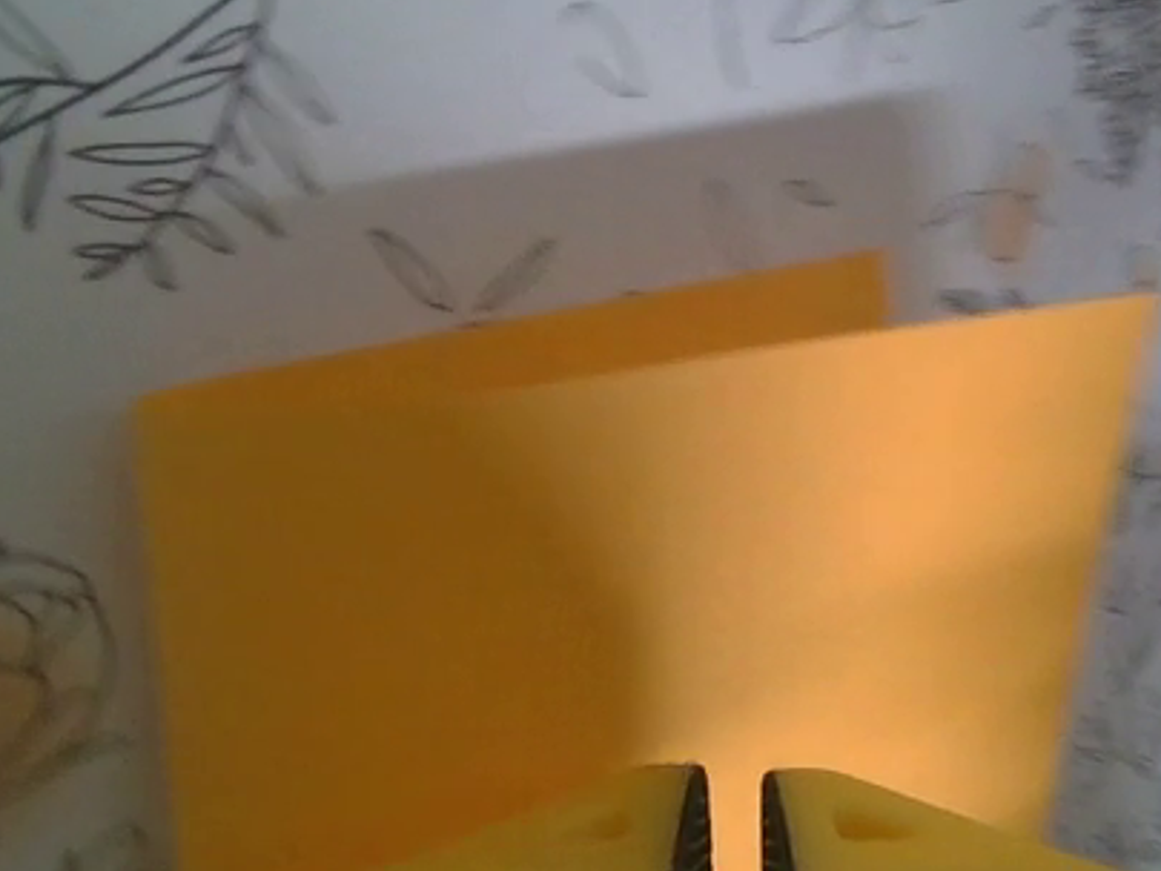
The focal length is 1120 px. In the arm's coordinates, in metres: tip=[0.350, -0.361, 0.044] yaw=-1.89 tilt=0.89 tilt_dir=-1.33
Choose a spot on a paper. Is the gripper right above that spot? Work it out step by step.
Paper: at (448, 605)
Spot straight below the gripper: (596, 767)
Error right in the picture ≈ -0.015 m
Error up in the picture ≈ 0.018 m
Picture right, in the arm's axes = (cos(yaw), sin(yaw)) = (cos(-1.89), sin(-1.89)) = (-0.314, -0.949)
Picture up, in the arm's axes = (-sin(yaw), cos(yaw)) = (0.949, -0.314)
Move = error right * picture right + error up * picture up = -0.015 * (-0.314, -0.949) + 0.018 * (0.949, -0.314) = (0.022, 0.009) m
New position = tip + move = (0.350, -0.361) + (0.022, 0.009) = (0.372, -0.352) m
Distance to move = sqrt(0.022^2 + 0.009^2) = 0.024 m
Lined up (within 0.02 m)? 0.024 >= 0.02, so no
